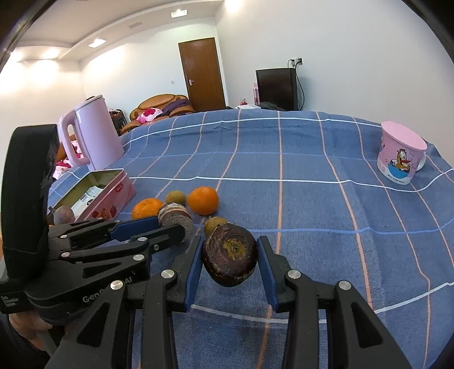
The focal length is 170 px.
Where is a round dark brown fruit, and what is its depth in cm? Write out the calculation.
Location: (229, 253)
Edge pixels: (203, 245), (255, 265)
Size in the image = sqrt((255 - 203)**2 + (265 - 245)**2) = 56 px
Actual size ~ 3.4 cm
Distance from the camera = focal length * actual size / size in the image = 170 * 3.4 / 56 = 10.3 cm
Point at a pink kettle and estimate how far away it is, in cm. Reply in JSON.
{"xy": [98, 140], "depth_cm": 37.1}
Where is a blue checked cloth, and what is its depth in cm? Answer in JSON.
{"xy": [298, 178], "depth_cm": 23.8}
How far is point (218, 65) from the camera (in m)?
3.375
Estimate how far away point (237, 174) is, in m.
0.270
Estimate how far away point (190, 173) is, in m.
0.291
